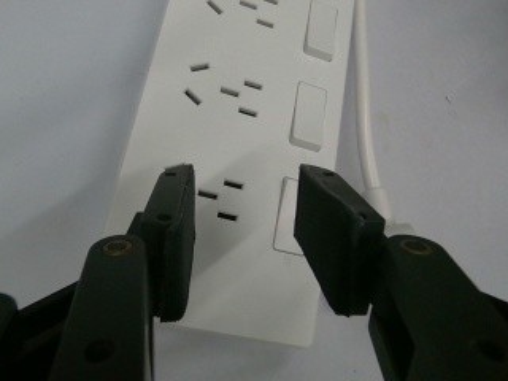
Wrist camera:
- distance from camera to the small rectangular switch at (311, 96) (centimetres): 15
